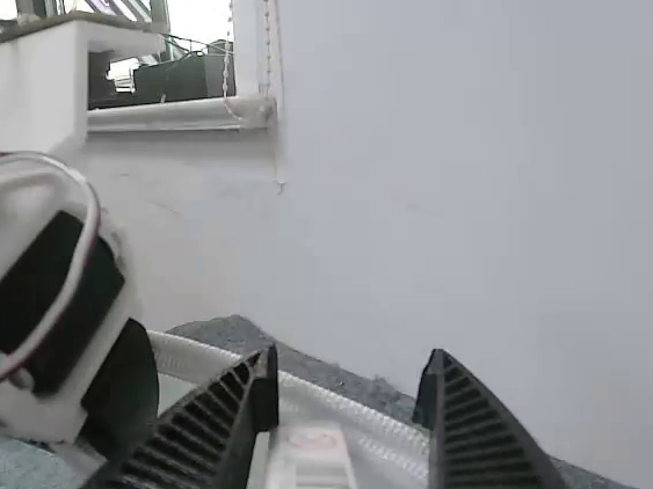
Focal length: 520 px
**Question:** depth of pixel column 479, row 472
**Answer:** 3.3in

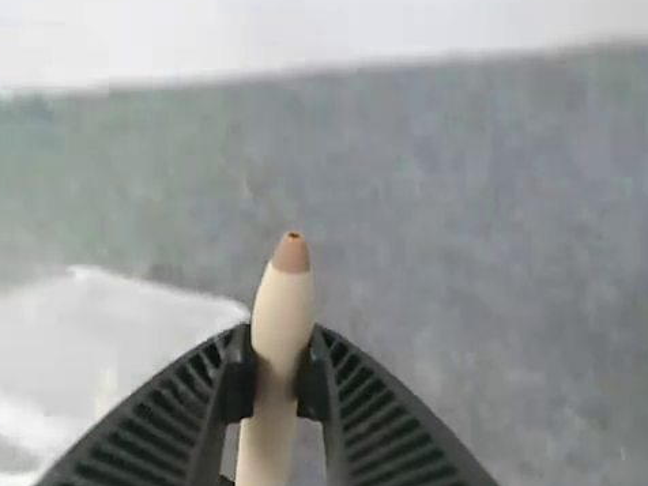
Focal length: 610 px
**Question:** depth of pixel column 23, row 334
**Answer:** 19.3in

